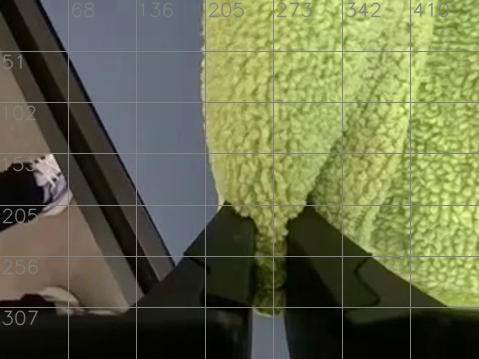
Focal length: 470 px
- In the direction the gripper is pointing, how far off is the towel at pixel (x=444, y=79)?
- 0.2 inches.
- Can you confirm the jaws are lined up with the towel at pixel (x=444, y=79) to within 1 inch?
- No.
